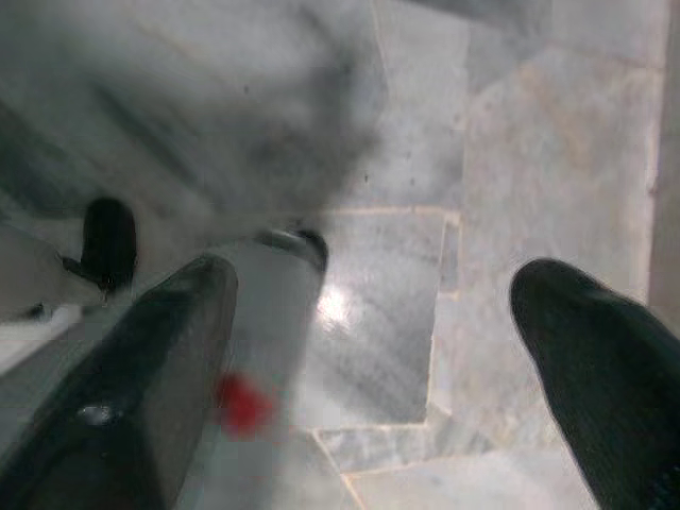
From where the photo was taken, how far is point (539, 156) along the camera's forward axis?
0.626m

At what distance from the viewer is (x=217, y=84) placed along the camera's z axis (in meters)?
0.601

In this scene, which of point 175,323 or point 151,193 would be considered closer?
point 175,323

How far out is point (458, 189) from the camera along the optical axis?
0.620 metres

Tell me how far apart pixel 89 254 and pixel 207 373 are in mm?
610

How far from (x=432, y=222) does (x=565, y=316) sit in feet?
1.810

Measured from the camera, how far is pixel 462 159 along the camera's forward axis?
2.028 feet

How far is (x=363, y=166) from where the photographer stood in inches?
24.08

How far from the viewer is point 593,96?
62.8 centimetres

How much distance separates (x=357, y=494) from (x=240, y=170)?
510mm

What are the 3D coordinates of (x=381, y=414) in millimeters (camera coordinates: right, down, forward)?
(62, 244, 638)

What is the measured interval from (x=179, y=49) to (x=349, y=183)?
0.300 metres

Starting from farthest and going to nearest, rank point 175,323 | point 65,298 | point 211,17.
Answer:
point 211,17, point 65,298, point 175,323

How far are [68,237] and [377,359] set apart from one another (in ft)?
1.566

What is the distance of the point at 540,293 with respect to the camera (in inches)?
3.51

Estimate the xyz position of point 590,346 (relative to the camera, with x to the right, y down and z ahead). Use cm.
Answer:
(4.2, 1.6, 7.2)

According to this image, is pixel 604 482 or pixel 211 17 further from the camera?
pixel 211 17

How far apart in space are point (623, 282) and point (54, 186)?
842 mm

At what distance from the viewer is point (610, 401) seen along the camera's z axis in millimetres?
67

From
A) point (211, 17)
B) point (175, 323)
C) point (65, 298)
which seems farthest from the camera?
point (211, 17)

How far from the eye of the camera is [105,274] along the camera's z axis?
0.587 meters

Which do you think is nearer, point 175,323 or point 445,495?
point 175,323

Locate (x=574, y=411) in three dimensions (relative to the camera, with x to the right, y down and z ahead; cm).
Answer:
(4.2, 2.9, 7.8)
